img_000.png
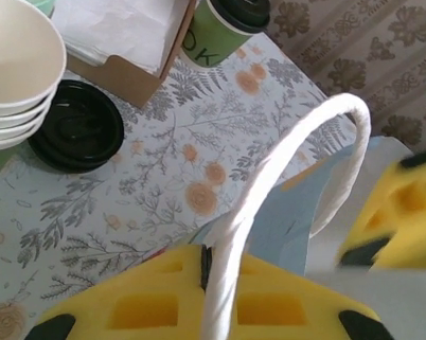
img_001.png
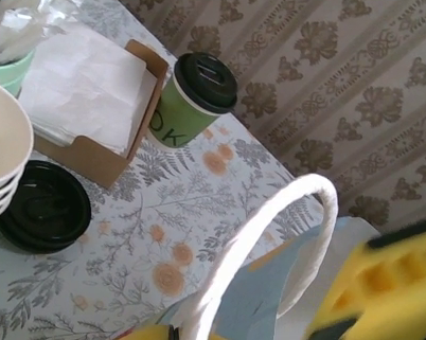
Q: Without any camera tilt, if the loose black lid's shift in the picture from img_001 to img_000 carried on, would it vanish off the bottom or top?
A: Top
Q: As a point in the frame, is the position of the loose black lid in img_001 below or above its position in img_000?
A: Below
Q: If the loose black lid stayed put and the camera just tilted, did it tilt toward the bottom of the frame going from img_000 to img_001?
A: No
